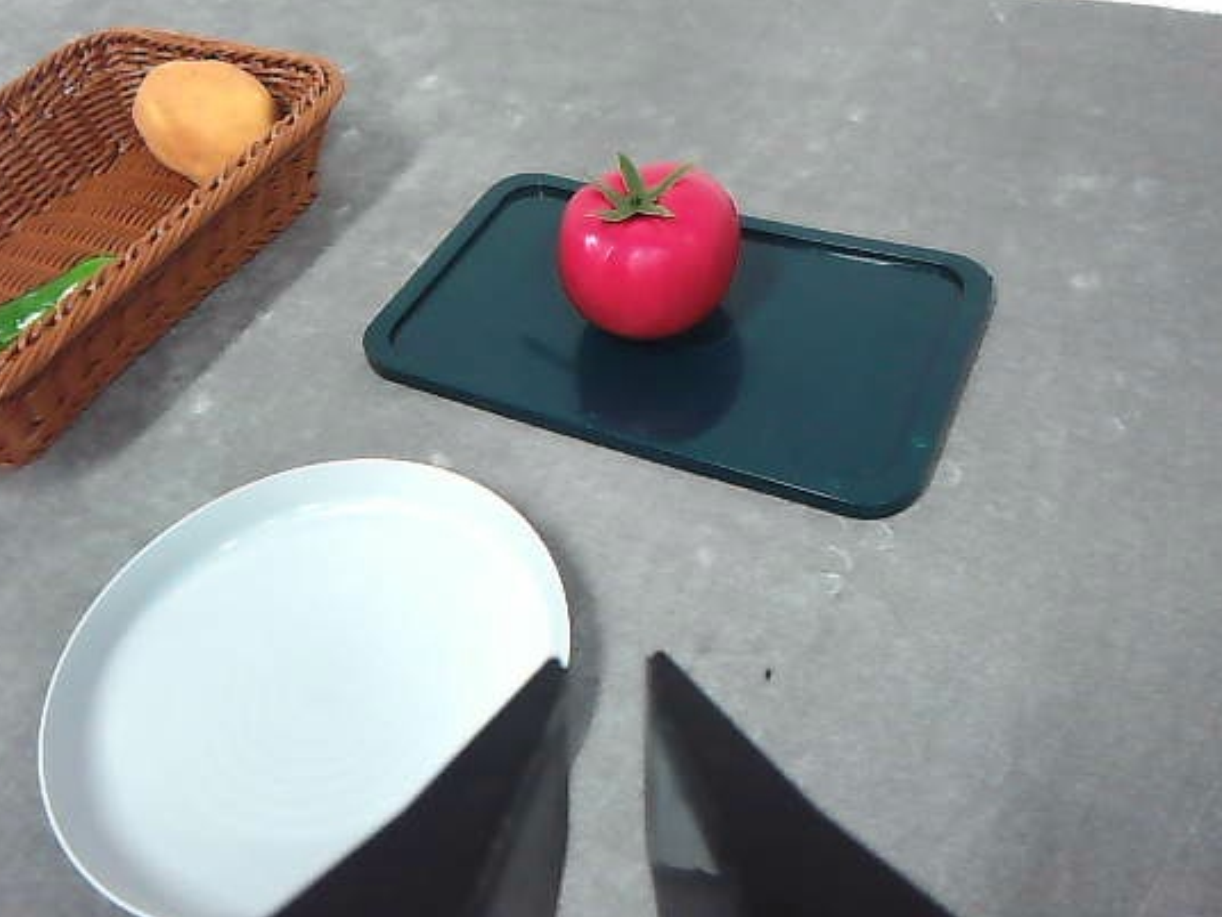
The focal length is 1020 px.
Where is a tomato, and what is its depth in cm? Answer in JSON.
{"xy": [646, 236], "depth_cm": 42.9}
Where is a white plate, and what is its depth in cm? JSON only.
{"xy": [281, 669], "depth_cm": 37.6}
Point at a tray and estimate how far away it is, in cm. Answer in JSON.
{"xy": [815, 391], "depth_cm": 44.4}
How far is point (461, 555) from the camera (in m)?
0.399
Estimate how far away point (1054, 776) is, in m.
0.328
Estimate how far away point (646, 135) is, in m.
0.596
